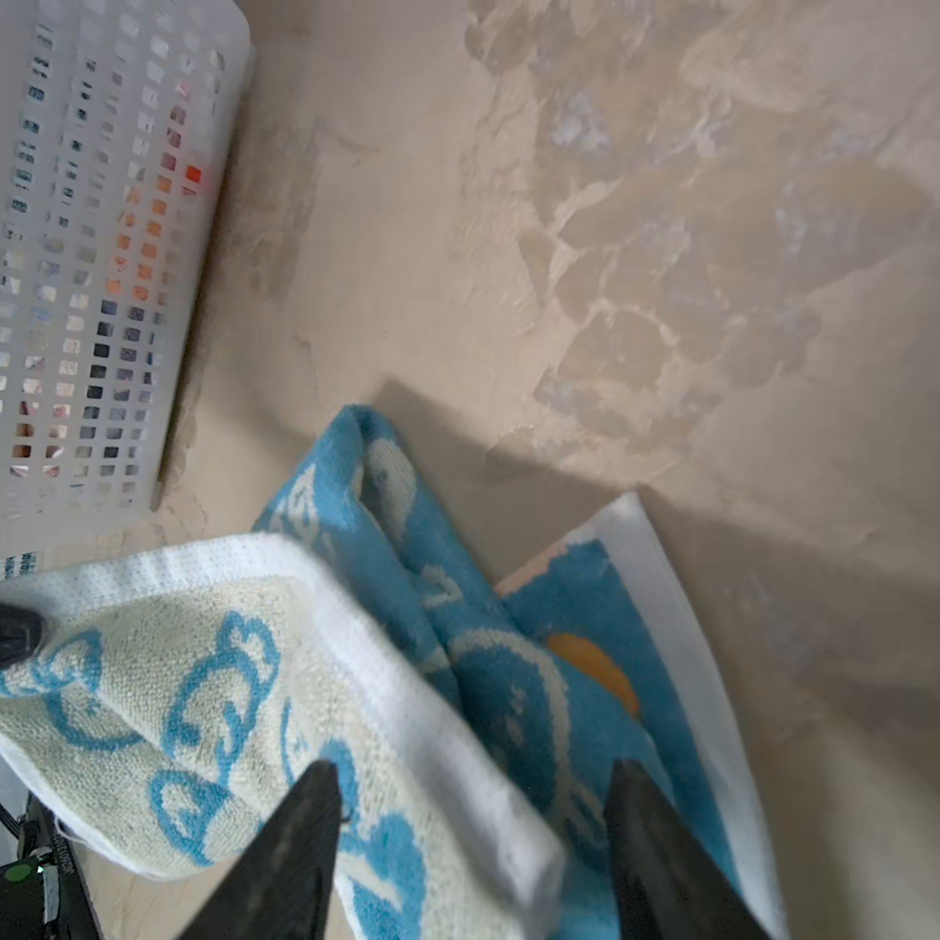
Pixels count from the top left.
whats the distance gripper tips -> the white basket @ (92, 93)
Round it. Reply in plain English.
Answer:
The straight-line distance between the gripper tips and the white basket @ (92, 93) is 12 inches.
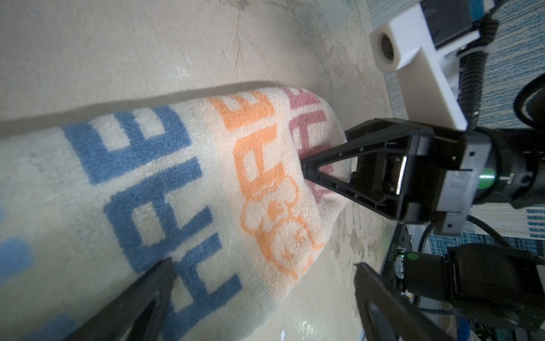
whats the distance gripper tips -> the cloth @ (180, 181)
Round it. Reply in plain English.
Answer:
The straight-line distance between the gripper tips and the cloth @ (180, 181) is 2 inches.
